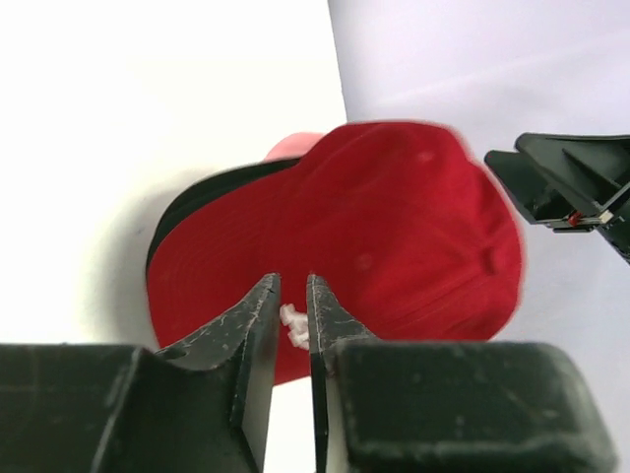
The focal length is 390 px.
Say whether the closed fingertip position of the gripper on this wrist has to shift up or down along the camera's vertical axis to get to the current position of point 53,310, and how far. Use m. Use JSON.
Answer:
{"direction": "down", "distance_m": 0.031}

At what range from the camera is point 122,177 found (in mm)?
310

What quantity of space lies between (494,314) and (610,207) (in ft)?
0.48

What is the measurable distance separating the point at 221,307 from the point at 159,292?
0.152 ft

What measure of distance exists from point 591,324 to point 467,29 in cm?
47.3

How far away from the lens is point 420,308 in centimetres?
21.6

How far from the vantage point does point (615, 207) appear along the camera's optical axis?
29.0cm

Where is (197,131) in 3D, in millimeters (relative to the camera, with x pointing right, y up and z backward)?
(-108, 106, -377)

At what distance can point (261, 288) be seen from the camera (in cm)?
12.5

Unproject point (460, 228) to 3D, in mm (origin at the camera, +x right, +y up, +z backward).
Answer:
(87, 7, -220)

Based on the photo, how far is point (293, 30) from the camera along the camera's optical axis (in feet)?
1.75

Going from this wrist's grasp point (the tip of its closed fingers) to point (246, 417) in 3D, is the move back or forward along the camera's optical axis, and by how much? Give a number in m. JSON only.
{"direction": "back", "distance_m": 0.073}

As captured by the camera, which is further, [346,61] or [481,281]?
[346,61]

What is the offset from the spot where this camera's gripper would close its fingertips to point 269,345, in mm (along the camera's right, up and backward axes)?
(-6, -14, 36)

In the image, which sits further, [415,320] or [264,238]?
[264,238]

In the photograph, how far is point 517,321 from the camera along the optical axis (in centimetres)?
61.6

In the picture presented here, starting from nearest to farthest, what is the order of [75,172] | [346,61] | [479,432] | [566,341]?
[479,432]
[75,172]
[566,341]
[346,61]

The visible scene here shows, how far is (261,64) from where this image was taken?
46.9 cm

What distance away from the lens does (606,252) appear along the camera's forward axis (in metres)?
0.54

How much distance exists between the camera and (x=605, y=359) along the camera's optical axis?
554 mm

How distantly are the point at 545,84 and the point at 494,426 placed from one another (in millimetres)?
646

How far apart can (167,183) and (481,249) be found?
0.26m

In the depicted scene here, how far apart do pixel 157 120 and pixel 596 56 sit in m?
0.56

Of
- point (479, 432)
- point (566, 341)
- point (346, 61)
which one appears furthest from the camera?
point (346, 61)

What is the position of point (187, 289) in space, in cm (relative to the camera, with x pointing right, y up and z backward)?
(-8.0, -3.3, -25.7)

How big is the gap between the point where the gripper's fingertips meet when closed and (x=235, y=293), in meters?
0.11

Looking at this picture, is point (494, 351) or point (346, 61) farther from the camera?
point (346, 61)
